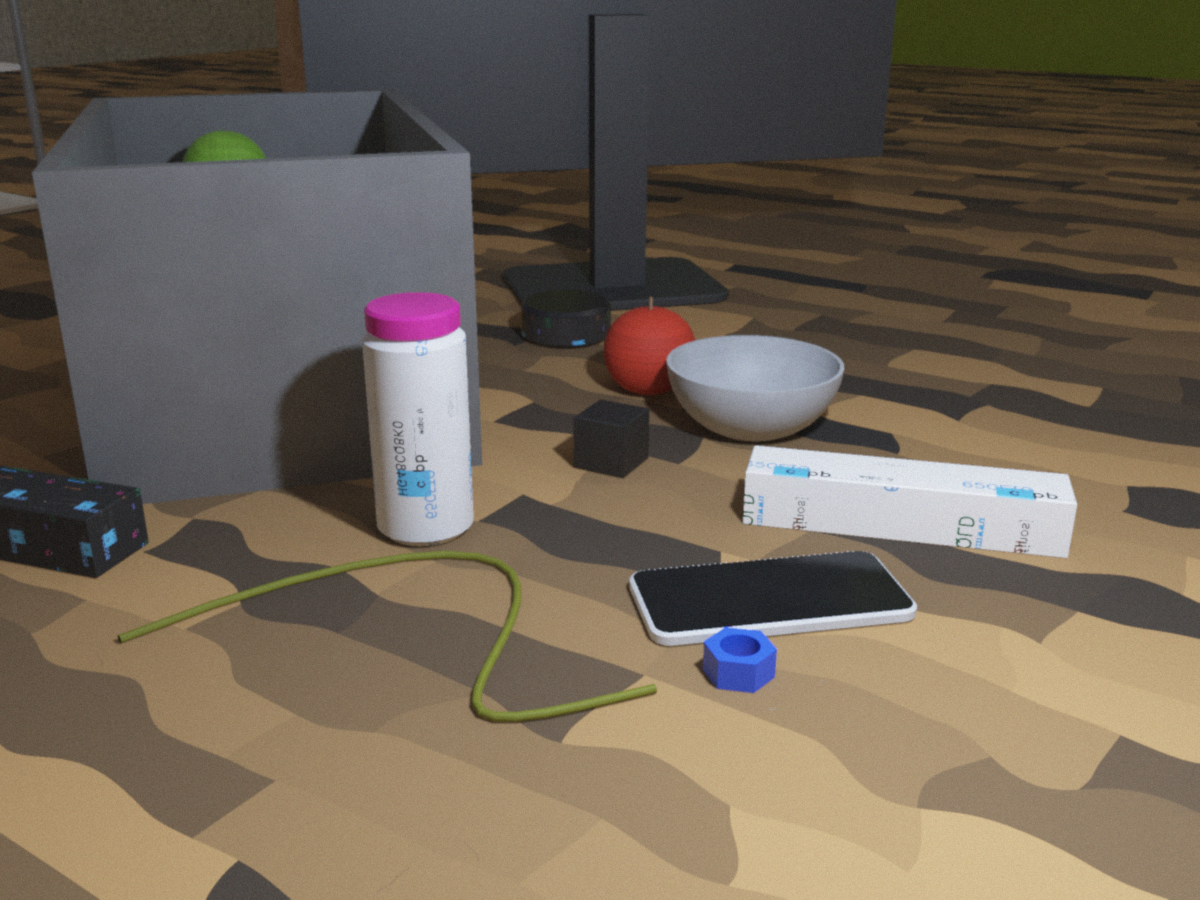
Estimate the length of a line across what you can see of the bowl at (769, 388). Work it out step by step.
Physical span ≈ 12.1 cm
Edge pixels: (672, 388), (838, 388)
Span in pixels = 838 - 672 = 166 px
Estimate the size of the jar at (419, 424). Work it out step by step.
Physical span ≈ 15.4 cm
Edge pixels: (410, 292), (429, 545)
Span in pixels = √((429 - 410)² + (545 - 292)²) = 254 px
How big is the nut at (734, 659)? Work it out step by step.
Physical span ≈ 3.6 cm
Edge pixels: (703, 656), (775, 663)
Span in pixels = √((775 - 703)² + (663 - 656)²) = 72 px
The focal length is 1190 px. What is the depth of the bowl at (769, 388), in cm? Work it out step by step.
Distance = focal length × physical span / span in pixels = 1190 × 12.1 / 166 = 86.7 cm
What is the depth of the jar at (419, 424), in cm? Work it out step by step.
Distance = focal length × physical span / span in pixels = 1190 × 15.4 / 254 = 72.1 cm
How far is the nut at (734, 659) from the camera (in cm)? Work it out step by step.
Distance = focal length × physical span / span in pixels = 1190 × 3.6 / 72 = 59.5 cm
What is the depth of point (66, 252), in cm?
71.9
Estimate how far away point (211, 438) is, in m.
0.787
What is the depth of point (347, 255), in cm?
76.7
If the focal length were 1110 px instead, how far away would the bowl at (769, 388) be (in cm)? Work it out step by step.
Distance = focal length × physical span / span in pixels = 1110 × 12.1 / 166 = 80.9 cm
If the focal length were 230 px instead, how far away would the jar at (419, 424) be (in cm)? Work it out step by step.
Distance = focal length × physical span / span in pixels = 230 × 15.4 / 254 = 13.9 cm
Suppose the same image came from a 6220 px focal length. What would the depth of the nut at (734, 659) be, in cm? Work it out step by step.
Distance = focal length × physical span / span in pixels = 6220 × 3.6 / 72 = 311.0 cm
